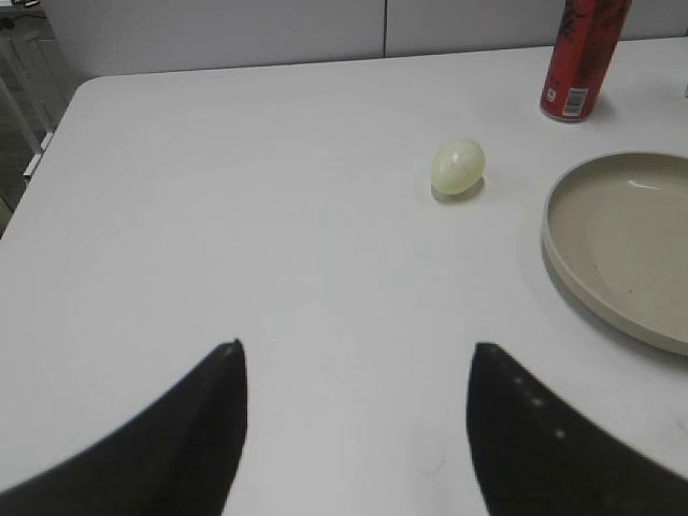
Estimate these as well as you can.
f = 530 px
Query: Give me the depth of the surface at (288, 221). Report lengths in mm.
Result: ~466 mm.
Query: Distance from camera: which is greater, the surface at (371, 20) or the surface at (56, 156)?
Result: The surface at (371, 20).
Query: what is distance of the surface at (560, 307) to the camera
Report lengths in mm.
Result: ~390 mm.
